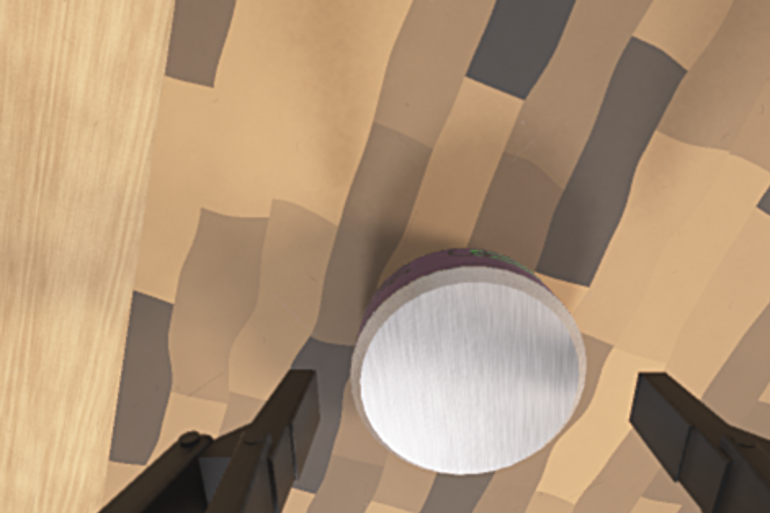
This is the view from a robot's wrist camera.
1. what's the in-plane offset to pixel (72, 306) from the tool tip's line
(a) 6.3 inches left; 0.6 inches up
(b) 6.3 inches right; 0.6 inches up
a
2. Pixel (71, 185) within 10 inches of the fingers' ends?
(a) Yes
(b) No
a
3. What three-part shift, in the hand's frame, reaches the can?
0.1 inches left; 0.2 inches up; 0.4 inches forward
